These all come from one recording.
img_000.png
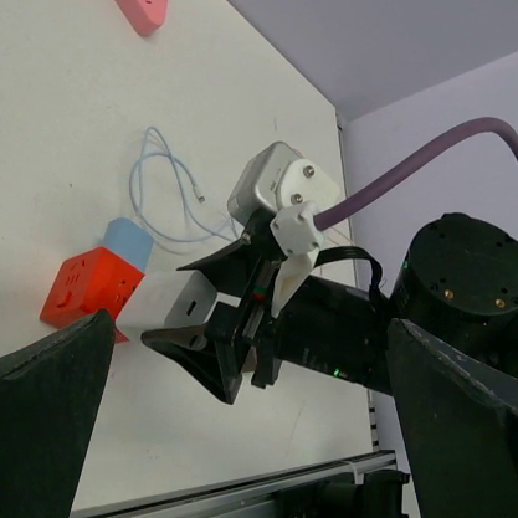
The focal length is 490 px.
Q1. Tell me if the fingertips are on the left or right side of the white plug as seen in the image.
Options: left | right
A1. right

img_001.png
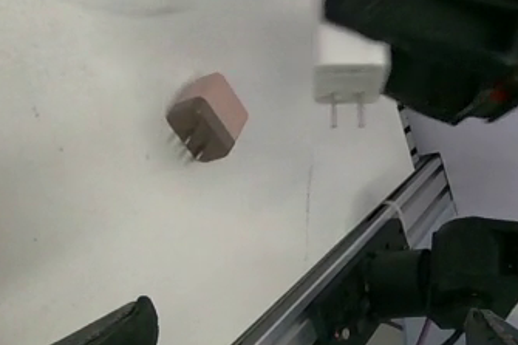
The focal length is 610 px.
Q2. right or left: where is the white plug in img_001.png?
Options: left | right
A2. right

